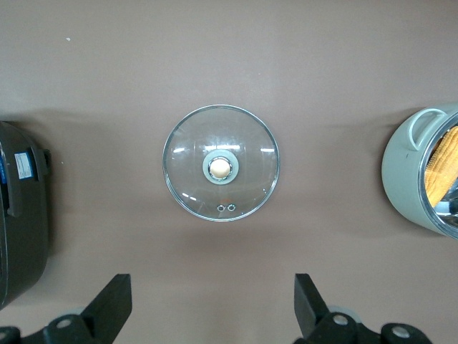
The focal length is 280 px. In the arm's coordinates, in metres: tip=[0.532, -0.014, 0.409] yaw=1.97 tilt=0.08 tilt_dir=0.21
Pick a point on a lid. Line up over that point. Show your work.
Lid: pixel (220, 164)
Spot straight below the gripper: (228, 175)
Gap right in the image ~ -0.014 m
Gap up in the image ~ 0.022 m
Image right, in the arm's axes = (cos(yaw), sin(yaw)) = (cos(1.97), sin(1.97)) = (-0.389, 0.921)
Image up, in the arm's axes = (-sin(yaw), cos(yaw)) = (-0.921, -0.389)
Move = gap right * image right + gap up * image up = -0.014 * (-0.389, 0.921) + 0.022 * (-0.921, -0.389) = (-0.015, -0.021) m
New position = tip + move = (0.532, -0.014) + (-0.015, -0.021) = (0.517, -0.035) m
Length of the move = sqrt((-0.015)**2 + (-0.021)**2) = 0.026 m
Lined up already (within 0.02 m)? 0.026 >= 0.02, so no
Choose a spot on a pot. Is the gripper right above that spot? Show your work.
Pot: pixel (411, 173)
Spot straight below the gripper: (228, 175)
Gap right in the image ~ 0.306 m
Gap up in the image ~ 0.010 m
Image right, in the arm's axes = (cos(yaw), sin(yaw)) = (cos(1.97), sin(1.97)) = (-0.389, 0.921)
Image up, in the arm's axes = (-sin(yaw), cos(yaw)) = (-0.921, -0.389)
Move = gap right * image right + gap up * image up = 0.306 * (-0.389, 0.921) + 0.010 * (-0.921, -0.389) = (-0.128, 0.278) m
New position = tip + move = (0.532, -0.014) + (-0.128, 0.278) = (0.404, 0.264) m
Length of the move = sqrt((-0.128)**2 + 0.278**2) = 0.306 m
Lined up (within 0.02 m)? 0.306 >= 0.02, so no
